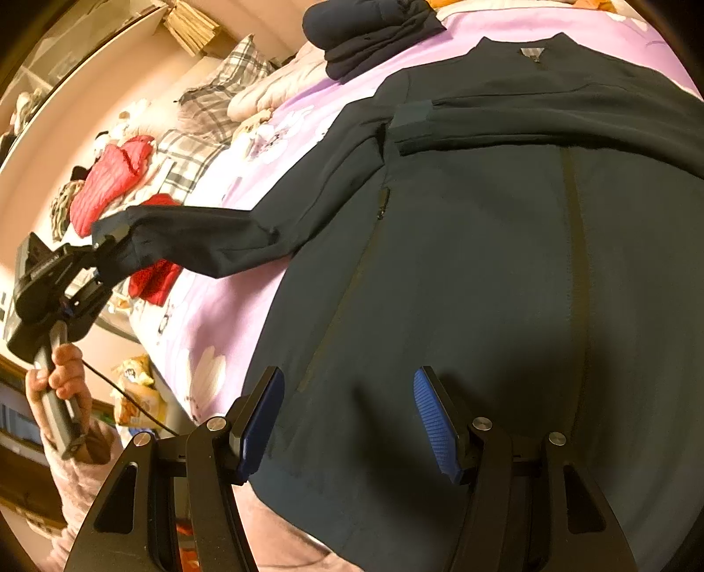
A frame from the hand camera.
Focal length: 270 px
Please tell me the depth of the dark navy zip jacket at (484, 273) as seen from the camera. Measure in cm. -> approx. 13.8 cm
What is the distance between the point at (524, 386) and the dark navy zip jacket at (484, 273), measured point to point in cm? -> approx. 6.6 cm
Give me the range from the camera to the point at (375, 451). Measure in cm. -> approx. 13.1 cm
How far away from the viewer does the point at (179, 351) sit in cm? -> approx. 35.7 cm
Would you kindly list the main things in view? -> Jacket, bed, folded dark clothes, plaid pillows, red clothing, grippers, a hand.
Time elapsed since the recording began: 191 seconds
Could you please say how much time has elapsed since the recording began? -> 191 seconds.
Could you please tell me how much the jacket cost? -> Sorry, the photo can't tell me that.
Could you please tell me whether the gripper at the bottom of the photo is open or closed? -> It is open.
